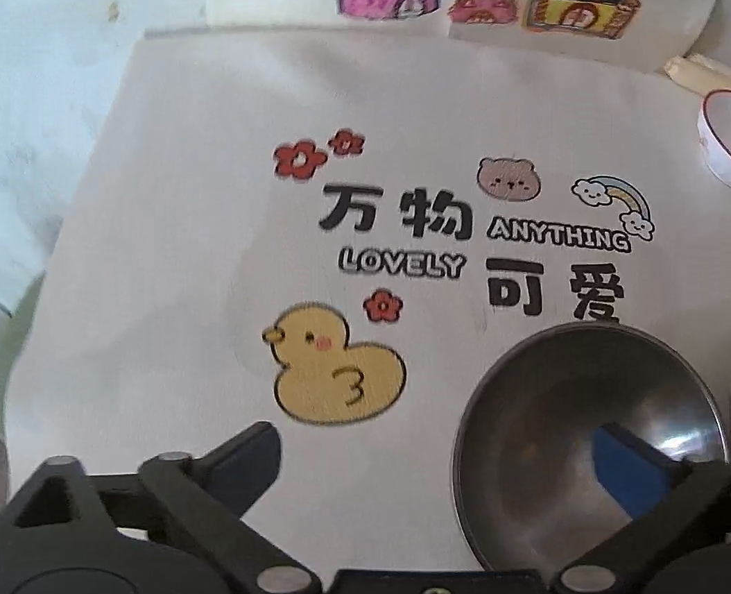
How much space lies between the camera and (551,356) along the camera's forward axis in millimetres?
202

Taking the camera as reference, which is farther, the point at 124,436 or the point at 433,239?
the point at 433,239

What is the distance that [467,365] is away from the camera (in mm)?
254

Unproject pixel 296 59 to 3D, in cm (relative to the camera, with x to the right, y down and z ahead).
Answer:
(-5.3, -16.8, 34.2)

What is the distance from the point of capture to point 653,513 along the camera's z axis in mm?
67

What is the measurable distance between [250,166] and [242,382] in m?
0.131

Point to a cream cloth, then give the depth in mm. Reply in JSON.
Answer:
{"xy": [209, 271], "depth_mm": 275}

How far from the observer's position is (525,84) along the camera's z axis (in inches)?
13.25

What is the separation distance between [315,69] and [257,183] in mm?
103

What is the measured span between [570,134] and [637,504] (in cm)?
27.8

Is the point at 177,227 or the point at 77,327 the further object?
the point at 177,227

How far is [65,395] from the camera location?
0.799 ft

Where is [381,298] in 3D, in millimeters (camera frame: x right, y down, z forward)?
(8, 1, 269)

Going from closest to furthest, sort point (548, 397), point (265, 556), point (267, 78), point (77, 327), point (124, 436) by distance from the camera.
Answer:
point (265, 556) < point (548, 397) < point (124, 436) < point (77, 327) < point (267, 78)

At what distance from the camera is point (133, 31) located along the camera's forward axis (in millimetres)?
355

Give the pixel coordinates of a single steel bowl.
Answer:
[542,416]

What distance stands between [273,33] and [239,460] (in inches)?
13.25

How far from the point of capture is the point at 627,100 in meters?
0.334

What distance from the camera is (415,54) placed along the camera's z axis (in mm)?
346
